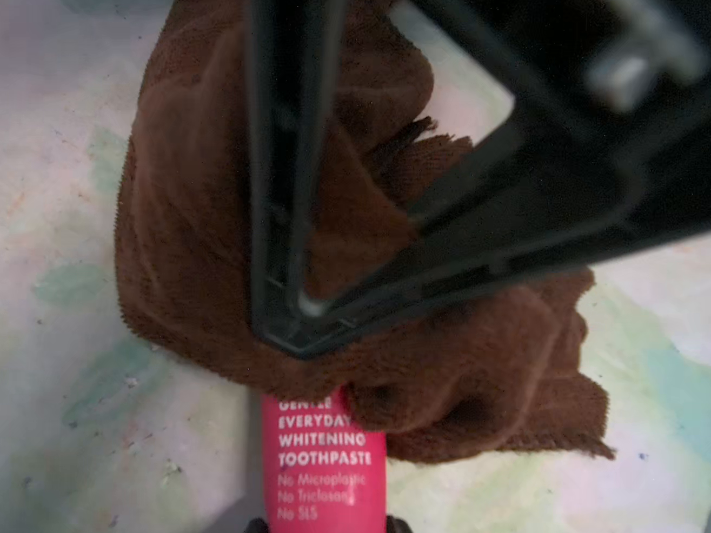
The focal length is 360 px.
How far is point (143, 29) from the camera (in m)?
0.14
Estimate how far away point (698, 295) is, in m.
0.13
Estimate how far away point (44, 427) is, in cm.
9.9
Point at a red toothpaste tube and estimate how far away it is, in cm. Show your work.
Pixel: (321, 458)
Endpoints: (266, 504), (386, 502)
Size in pixels = sqrt((386 - 266)**2 + (504 - 502)**2) = 120 px
Real size ~ 2.8 cm
Distance = focal length * real size / size in pixels = 360 * 2.8 / 120 = 8.4 cm
